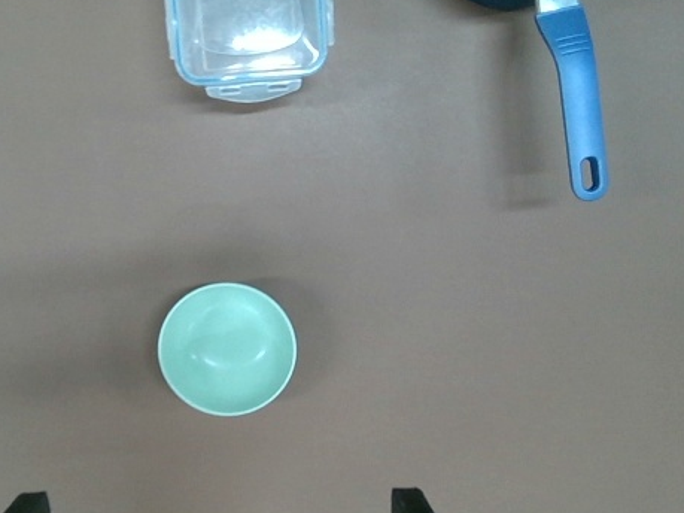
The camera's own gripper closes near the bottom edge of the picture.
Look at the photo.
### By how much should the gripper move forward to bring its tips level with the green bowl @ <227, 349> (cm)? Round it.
44 cm.

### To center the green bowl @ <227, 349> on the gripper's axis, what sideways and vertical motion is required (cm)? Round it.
2 cm to the left / 5 cm down.

